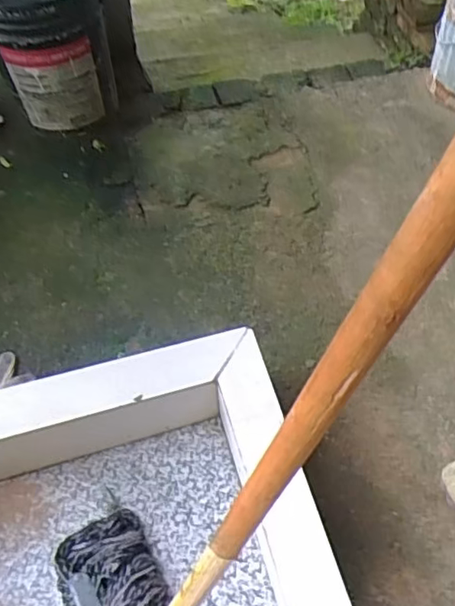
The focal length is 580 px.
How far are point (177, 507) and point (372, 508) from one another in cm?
35.6

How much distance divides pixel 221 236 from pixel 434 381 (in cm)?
60.6

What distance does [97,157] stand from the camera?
1.581m

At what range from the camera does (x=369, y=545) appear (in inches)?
39.85

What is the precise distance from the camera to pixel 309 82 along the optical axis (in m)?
1.795

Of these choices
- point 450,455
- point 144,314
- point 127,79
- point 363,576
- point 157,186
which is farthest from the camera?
point 127,79

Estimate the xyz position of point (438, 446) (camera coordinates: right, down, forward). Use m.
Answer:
(0.414, 0.281, 1.107)

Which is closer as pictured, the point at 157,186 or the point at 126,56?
the point at 157,186

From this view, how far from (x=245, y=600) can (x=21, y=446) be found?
1.479 feet

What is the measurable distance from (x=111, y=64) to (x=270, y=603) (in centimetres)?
138.9

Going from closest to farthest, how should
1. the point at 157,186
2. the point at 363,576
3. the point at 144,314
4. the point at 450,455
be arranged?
the point at 363,576 → the point at 450,455 → the point at 144,314 → the point at 157,186

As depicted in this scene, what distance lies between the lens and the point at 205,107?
68.11 inches

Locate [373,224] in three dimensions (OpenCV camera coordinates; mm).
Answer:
(363, -194, 1423)

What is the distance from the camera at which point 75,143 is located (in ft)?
5.298

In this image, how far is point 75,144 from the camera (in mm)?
1611

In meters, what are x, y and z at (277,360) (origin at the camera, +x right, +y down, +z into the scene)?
(0.107, 0.123, 1.233)

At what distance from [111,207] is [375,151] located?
29.58 inches

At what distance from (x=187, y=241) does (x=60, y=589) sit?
790 mm

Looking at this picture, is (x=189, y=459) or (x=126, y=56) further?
(x=126, y=56)

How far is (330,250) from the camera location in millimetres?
1398

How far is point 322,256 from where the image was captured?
4.555ft

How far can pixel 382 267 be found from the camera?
270 mm
